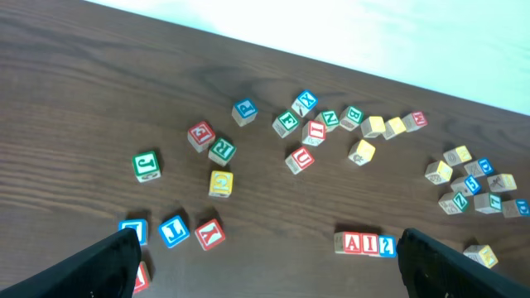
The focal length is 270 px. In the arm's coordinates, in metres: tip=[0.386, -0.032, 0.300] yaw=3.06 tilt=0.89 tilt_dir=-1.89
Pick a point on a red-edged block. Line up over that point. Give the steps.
Red-edged block: at (368, 238)
Spot straight below the gripper: (201, 257)
Offset right in the image ≈ 0.243 m
Offset up in the image ≈ 0.030 m
Image right, in the arm's axes = (cos(yaw), sin(yaw)) = (cos(3.06), sin(3.06)) = (-0.997, 0.082)
Image up, in the arm's axes = (-sin(yaw), cos(yaw)) = (-0.082, -0.997)
Move = offset right × image right + offset up × image up = 0.243 × (-0.997, 0.082) + 0.030 × (-0.082, -0.997) = (-0.245, -0.010) m
New position = tip + move = (0.386, -0.032) + (-0.245, -0.010) = (0.141, -0.042) m
Distance to move = √((-0.245)² + (-0.010)²) = 0.245 m
Lined up already (within 0.02 m)? 0.245 ≥ 0.02, so no
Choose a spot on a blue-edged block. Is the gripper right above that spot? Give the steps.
Blue-edged block: at (174, 231)
Spot straight below the gripper: (201, 257)
Offset right in the image ≈ -0.040 m
Offset up in the image ≈ 0.030 m
Image right, in the arm's axes = (cos(yaw), sin(yaw)) = (cos(3.06), sin(3.06)) = (-0.997, 0.082)
Image up, in the arm's axes = (-sin(yaw), cos(yaw)) = (-0.082, -0.997)
Move = offset right × image right + offset up × image up = -0.040 × (-0.997, 0.082) + 0.030 × (-0.082, -0.997) = (0.037, -0.033) m
New position = tip + move = (0.386, -0.032) + (0.037, -0.033) = (0.423, -0.065) m
Distance to move = √(0.037² + (-0.033)²) = 0.050 m
Lined up (within 0.02 m)? 0.050 ≥ 0.02, so no
